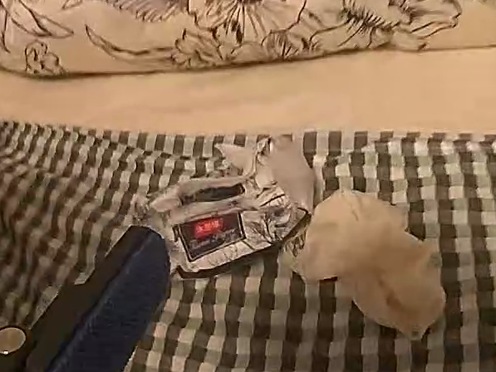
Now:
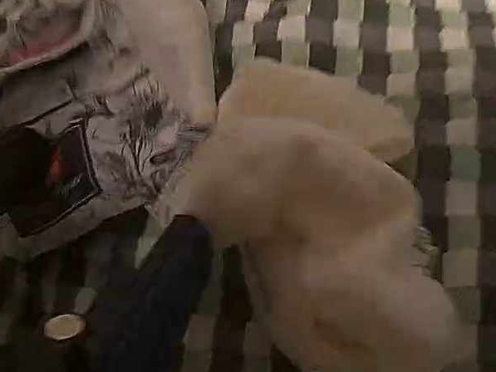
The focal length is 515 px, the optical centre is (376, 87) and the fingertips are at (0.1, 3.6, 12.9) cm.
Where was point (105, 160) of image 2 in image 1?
[250, 225]
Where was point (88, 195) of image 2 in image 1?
[236, 239]
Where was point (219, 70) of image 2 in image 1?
[314, 191]
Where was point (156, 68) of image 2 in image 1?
[287, 191]
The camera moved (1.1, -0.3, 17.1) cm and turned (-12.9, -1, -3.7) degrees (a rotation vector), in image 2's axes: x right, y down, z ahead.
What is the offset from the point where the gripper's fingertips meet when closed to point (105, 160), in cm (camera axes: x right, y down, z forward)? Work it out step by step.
In image 1: (250, 225)
Lens distortion: too large to triangulate
Depth ≈ 11.7 cm
Right of the camera ≈ -6.9 cm
Down from the camera ≈ 1.9 cm
Offset = (right, down, depth) − fingertips = (-6.9, 1.9, 11.7) − (0.1, 3.6, 12.9) = (-7.0, -1.7, -1.2) cm
Would the fingertips close on that exact spot? no
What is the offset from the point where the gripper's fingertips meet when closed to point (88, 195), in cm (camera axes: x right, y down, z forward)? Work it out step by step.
In image 1: (236, 239)
Lens distortion: too large to triangulate
Depth ≈ 11.2 cm
Right of the camera ≈ -7.2 cm
Down from the camera ≈ 2.7 cm
Offset = (right, down, depth) − fingertips = (-7.2, 2.7, 11.2) − (0.1, 3.6, 12.9) = (-7.3, -0.9, -1.7) cm
Would the fingertips close on that exact spot? no
